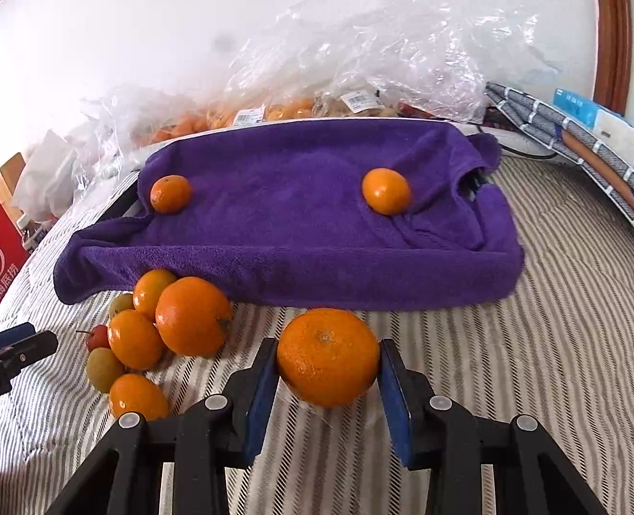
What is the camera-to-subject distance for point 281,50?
0.367m

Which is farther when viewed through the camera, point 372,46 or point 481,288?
point 372,46

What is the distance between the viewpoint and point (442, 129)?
0.258 metres

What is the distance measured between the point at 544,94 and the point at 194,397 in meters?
0.571

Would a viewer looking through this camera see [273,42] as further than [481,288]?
Yes

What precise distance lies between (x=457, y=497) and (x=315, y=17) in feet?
1.682

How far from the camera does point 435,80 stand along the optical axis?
286mm

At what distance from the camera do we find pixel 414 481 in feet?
0.298

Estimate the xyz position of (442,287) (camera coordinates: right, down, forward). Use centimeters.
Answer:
(6.4, 1.5, 14.0)

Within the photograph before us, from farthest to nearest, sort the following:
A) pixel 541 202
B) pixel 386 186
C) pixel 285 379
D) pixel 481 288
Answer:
pixel 541 202 → pixel 386 186 → pixel 481 288 → pixel 285 379

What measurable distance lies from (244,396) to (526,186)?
0.300 meters

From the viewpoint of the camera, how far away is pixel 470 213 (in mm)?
176

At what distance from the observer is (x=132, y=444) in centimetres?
5.4

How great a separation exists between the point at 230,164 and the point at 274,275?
0.206 m

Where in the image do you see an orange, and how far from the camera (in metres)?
[327,357], 0.099 metres

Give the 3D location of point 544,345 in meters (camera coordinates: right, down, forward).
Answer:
(0.125, 0.047, 0.122)

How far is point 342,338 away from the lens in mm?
104

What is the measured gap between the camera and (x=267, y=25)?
35.8cm
